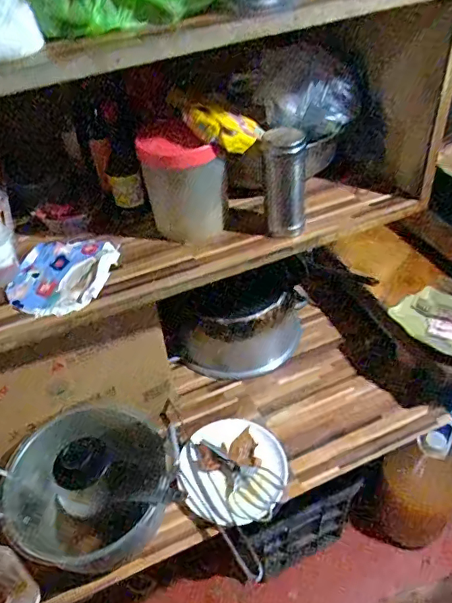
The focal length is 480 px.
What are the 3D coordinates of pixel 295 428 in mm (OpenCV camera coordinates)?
(139, 253, 961)

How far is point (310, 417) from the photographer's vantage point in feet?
3.203

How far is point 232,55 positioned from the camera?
27.52 inches

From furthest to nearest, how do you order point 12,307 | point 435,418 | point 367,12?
point 435,418
point 12,307
point 367,12

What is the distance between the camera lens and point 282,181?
0.696 meters

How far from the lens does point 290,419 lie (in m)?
0.976

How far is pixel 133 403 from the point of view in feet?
2.963

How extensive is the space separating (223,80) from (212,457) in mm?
661

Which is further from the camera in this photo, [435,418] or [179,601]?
[179,601]

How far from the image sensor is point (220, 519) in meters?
0.821

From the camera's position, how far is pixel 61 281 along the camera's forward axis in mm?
697

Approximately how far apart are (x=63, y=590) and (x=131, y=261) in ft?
1.779

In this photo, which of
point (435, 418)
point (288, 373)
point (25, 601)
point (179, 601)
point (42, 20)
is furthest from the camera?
point (179, 601)

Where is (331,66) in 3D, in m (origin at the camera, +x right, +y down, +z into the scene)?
(0.152, -0.341, 0.694)

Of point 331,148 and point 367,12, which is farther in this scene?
point 331,148

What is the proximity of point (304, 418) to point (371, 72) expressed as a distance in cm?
63.7

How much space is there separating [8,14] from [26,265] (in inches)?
14.40

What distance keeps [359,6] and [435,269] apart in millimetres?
619

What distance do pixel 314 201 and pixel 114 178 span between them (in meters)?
0.337

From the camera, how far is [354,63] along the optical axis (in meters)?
0.684

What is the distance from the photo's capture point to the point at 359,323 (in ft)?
3.494

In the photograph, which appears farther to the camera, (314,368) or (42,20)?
(314,368)

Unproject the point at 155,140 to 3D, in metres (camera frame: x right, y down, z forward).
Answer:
(-0.098, -0.225, 0.666)
